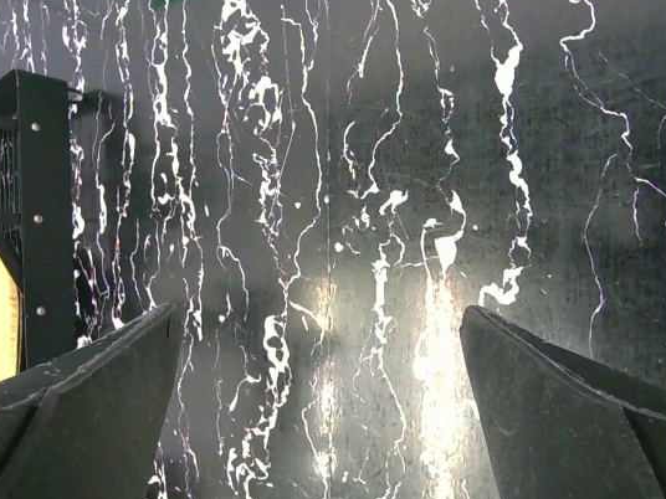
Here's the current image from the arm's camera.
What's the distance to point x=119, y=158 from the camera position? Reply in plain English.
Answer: The depth is 50.3 centimeters.
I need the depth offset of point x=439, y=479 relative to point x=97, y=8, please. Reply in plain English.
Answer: Roughly -21.6 centimeters.
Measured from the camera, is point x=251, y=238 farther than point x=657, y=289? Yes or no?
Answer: yes
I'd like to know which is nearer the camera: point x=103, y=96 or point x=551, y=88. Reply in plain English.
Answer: Point x=551, y=88 sits closer.
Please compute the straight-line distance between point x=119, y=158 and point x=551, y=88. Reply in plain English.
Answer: That's roughly 41.5 centimeters.
